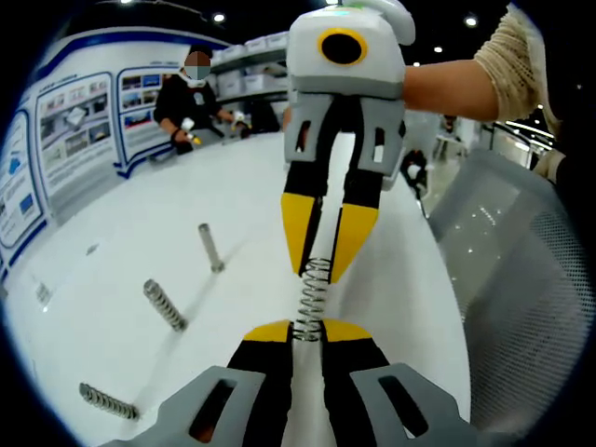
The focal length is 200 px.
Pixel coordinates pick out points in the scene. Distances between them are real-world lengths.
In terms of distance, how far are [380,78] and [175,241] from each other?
313 mm

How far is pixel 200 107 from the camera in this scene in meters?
1.086

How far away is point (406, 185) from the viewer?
0.419 metres

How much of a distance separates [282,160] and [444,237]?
0.527 m

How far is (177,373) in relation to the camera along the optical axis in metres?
0.103

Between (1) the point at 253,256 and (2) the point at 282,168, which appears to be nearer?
(1) the point at 253,256

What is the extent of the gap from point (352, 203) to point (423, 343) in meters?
0.136

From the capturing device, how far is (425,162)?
0.892m

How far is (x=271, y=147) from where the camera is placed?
875mm

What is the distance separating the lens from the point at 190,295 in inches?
6.92

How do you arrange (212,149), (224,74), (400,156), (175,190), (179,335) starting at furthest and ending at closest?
(224,74) > (212,149) > (175,190) > (179,335) > (400,156)

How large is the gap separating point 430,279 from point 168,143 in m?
2.669

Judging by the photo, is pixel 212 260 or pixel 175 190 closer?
pixel 212 260

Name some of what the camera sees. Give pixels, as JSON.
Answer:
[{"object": "spring", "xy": [314, 296]}]

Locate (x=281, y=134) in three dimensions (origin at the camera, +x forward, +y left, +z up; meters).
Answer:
(1.371, 0.148, 0.705)

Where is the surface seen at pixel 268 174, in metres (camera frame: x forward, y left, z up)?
(0.496, 0.085, 0.139)

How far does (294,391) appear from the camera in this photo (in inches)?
4.09

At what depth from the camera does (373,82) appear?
0.093 m
